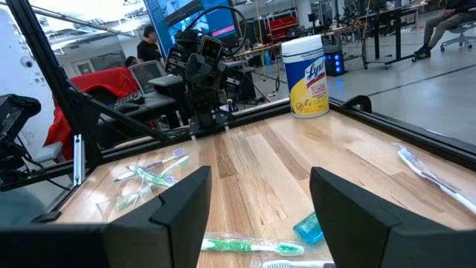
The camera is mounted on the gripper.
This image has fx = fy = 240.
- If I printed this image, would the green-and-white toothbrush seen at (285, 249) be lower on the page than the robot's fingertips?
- Yes
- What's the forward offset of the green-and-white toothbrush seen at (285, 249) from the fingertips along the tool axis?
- 13.1 cm
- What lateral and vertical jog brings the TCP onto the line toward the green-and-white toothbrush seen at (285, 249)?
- Right by 4.7 cm, down by 17.8 cm
